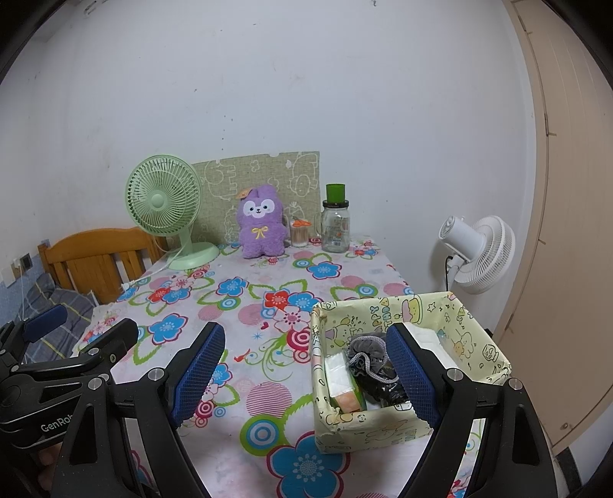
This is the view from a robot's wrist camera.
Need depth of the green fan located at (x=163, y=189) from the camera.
I'd estimate 47.2 cm.
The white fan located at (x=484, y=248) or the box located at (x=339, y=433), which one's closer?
The box is the nearer one.
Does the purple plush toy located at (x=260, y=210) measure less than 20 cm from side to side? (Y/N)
Y.
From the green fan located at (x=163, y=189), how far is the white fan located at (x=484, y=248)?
Looks like 93.2 cm.
